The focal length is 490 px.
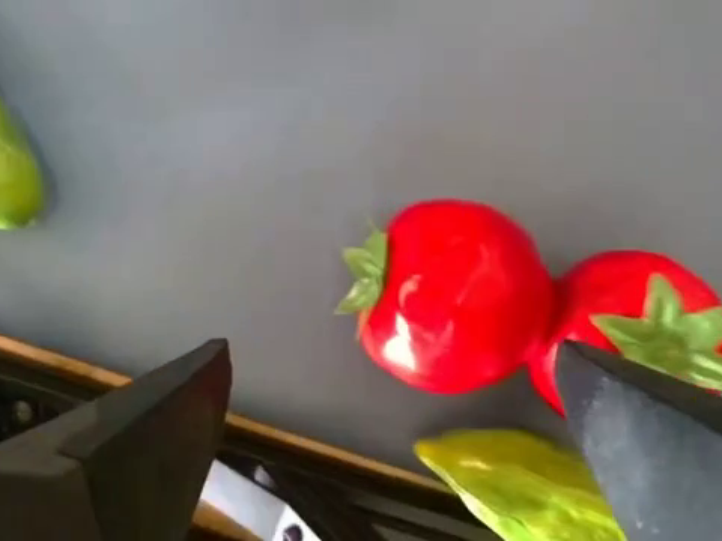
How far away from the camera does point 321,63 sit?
19.0cm

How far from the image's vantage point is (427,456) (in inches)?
7.73

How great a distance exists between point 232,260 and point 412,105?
96 mm

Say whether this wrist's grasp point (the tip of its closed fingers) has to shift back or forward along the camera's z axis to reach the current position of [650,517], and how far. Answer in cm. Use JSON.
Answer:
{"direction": "back", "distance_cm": 3.1}

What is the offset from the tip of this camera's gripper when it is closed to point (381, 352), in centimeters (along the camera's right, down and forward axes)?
(-0.1, 0.6, 4.9)

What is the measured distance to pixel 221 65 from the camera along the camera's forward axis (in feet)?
0.620

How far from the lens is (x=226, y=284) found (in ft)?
0.664

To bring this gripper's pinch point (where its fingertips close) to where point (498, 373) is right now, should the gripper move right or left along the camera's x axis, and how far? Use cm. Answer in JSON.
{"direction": "right", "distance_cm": 3.6}

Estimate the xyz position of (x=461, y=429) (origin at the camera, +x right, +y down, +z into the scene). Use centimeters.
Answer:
(4.4, 7.0, 21.4)

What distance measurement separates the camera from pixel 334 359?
0.209 m

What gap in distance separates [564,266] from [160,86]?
7.08 inches

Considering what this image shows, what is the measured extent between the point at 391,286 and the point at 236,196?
0.082 metres

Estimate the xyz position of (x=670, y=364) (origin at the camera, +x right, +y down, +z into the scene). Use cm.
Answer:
(9.5, 2.9, 14.9)

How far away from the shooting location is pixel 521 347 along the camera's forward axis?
0.511ft

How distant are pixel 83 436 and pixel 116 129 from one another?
162mm

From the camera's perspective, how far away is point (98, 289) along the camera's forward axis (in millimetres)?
201

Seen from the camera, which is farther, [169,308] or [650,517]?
[169,308]

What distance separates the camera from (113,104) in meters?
0.190

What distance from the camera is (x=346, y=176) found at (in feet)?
0.648

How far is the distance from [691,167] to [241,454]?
220mm

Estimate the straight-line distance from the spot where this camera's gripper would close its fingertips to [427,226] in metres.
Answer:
0.061

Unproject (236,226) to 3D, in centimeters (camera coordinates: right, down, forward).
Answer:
(-5.1, -1.8, 19.9)

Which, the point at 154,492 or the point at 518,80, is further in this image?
the point at 518,80

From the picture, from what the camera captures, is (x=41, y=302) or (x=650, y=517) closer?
(x=650, y=517)
